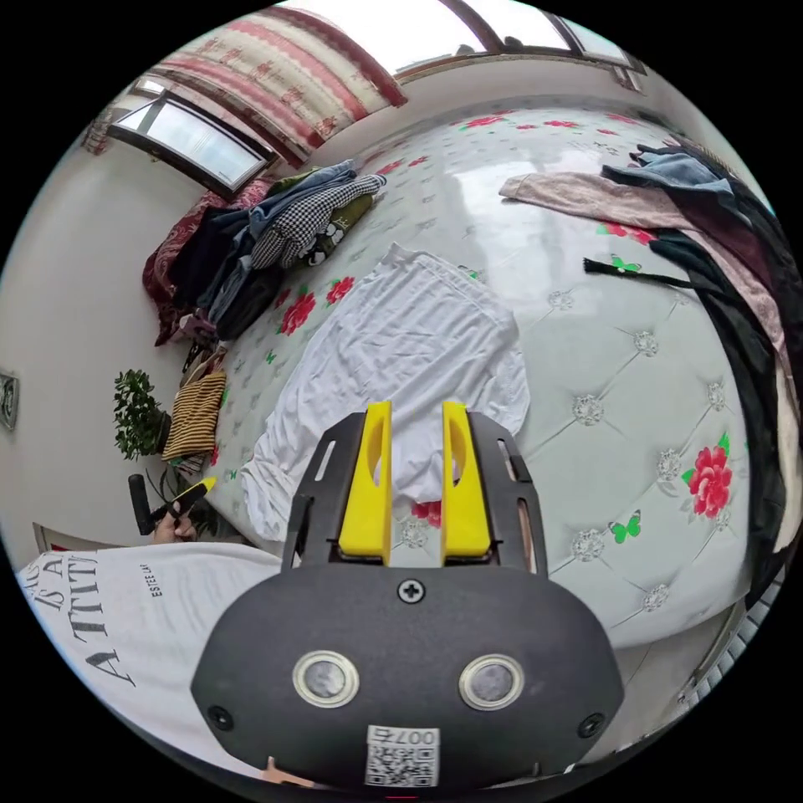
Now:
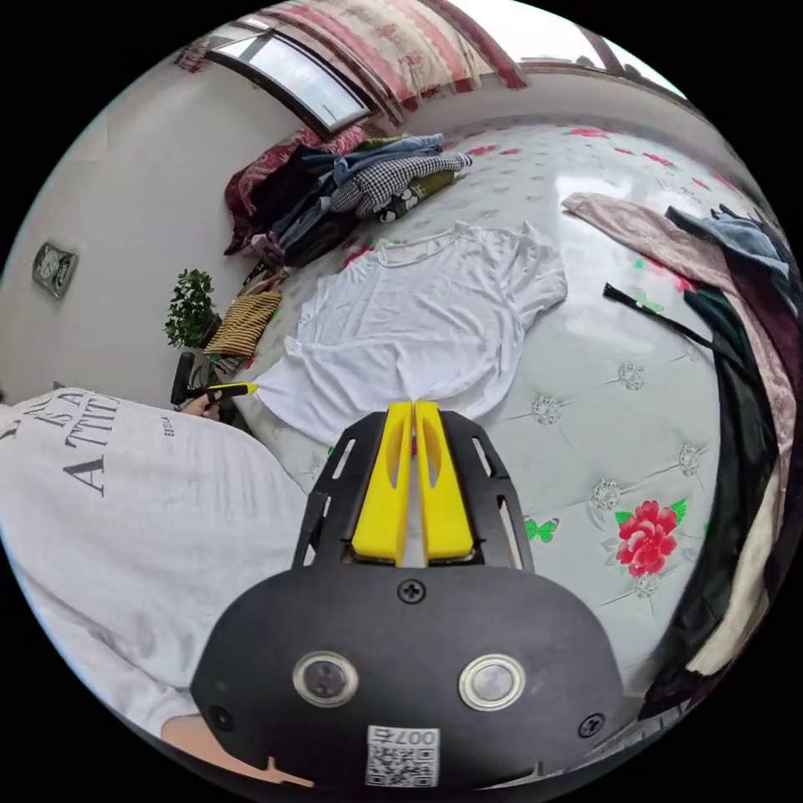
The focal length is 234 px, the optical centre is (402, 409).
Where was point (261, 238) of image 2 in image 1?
[189, 319]
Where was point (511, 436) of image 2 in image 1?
[565, 450]
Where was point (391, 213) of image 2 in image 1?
[319, 254]
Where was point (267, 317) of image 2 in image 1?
[217, 402]
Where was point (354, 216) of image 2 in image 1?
[279, 268]
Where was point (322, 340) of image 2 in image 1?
[289, 412]
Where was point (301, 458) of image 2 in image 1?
hidden
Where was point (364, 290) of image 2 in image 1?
[319, 343]
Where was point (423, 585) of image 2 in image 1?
on the gripper
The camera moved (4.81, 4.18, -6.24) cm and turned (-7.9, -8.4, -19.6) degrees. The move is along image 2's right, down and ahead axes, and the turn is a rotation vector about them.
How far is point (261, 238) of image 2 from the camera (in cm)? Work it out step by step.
In image 1: (189, 319)
Lens distortion: too large to triangulate
Depth ≈ 96.2 cm
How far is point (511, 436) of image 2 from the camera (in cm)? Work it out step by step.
In image 1: (565, 450)
Lens distortion: too large to triangulate
Depth ≈ 24.5 cm
